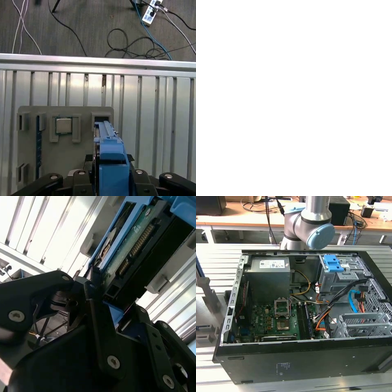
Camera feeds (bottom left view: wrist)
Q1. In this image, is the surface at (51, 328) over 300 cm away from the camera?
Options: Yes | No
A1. No

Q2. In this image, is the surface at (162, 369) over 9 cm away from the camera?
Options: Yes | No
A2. No

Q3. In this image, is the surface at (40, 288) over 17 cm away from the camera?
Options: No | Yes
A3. No

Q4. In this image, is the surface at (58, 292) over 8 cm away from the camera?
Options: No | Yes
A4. Yes

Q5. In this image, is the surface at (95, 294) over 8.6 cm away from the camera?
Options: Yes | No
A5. Yes

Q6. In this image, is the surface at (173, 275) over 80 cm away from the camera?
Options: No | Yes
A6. No

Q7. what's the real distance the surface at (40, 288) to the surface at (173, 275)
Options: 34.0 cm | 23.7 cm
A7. 34.0 cm

